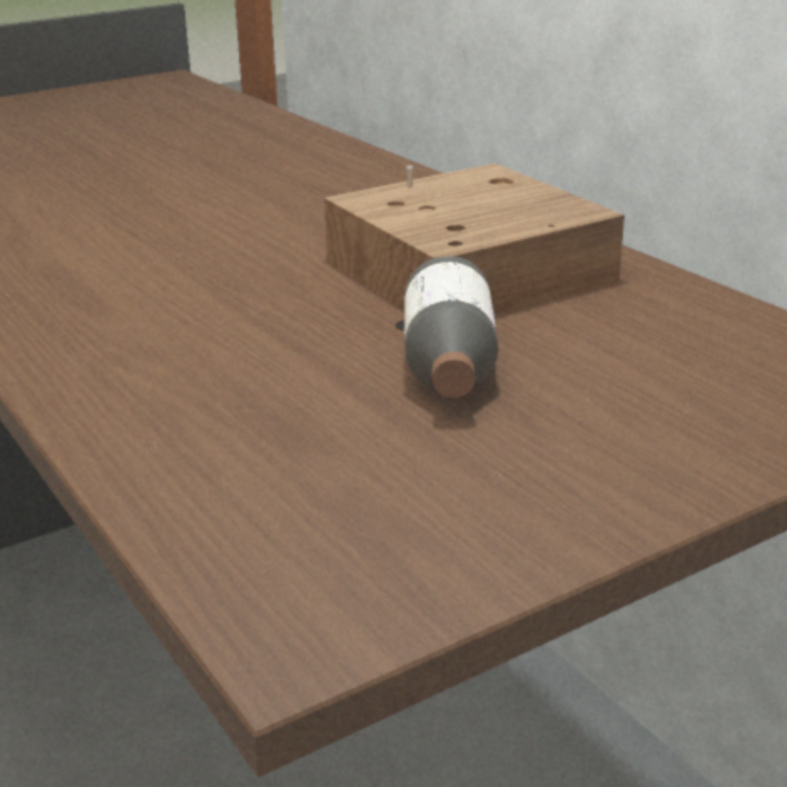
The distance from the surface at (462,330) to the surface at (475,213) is 23.9 centimeters.
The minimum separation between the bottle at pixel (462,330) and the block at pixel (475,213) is 0.5 centimeters.
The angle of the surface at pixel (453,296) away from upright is 87°.
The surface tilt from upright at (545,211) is 90°.
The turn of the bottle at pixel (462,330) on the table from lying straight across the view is 89°.
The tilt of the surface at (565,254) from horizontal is 90°.
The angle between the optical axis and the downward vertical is 62°.
